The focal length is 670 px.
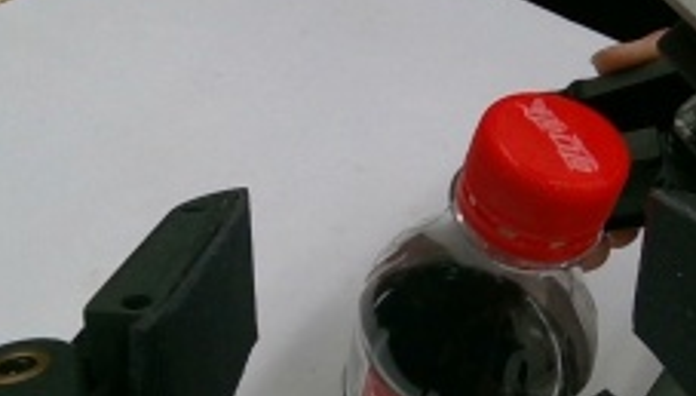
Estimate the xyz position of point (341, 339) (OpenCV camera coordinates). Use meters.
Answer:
(-0.002, 0.066, 0.311)

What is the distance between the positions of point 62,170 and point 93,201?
0.092 ft

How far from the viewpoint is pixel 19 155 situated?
0.369 meters

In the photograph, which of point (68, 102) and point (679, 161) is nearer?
point (679, 161)

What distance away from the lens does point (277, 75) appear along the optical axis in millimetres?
432

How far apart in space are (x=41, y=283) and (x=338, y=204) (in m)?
0.150

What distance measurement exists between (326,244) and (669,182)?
20.1 cm

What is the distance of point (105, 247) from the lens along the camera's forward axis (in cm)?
33.5

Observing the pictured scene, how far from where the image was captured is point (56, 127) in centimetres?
38.5

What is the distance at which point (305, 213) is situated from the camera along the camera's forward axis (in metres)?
0.359

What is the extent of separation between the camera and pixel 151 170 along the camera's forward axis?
1.212ft

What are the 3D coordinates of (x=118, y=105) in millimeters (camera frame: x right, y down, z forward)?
(-132, -53, 400)

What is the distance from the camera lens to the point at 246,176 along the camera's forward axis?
0.373 m

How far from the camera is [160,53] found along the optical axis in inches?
17.14

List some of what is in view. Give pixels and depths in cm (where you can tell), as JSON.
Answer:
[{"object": "bottle", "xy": [464, 354], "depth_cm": 15.8}, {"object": "red cap", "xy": [541, 176]}]

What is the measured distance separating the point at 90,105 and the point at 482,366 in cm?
31.4

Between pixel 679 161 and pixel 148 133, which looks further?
pixel 148 133
